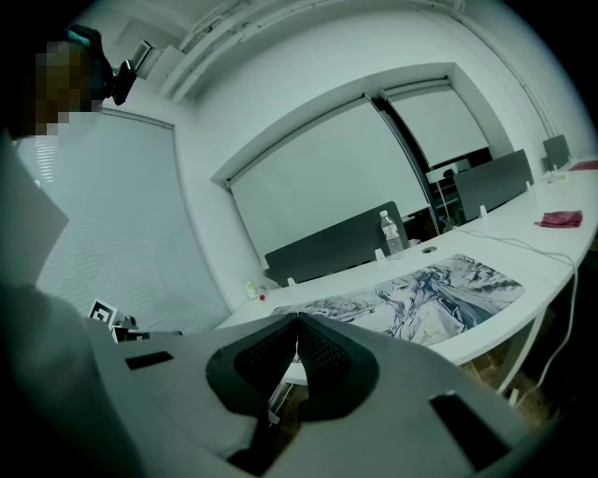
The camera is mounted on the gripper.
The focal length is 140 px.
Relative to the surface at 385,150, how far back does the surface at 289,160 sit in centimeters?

20.6

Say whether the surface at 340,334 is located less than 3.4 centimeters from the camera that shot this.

no

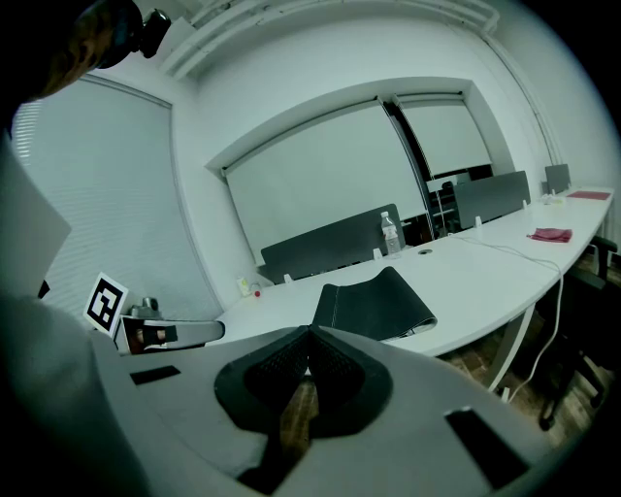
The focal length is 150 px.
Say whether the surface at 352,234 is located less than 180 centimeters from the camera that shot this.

yes

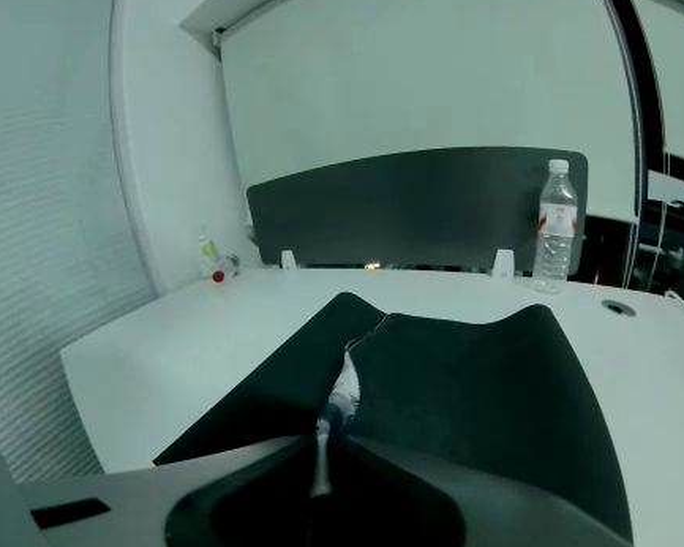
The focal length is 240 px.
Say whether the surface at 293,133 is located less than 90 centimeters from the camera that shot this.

yes

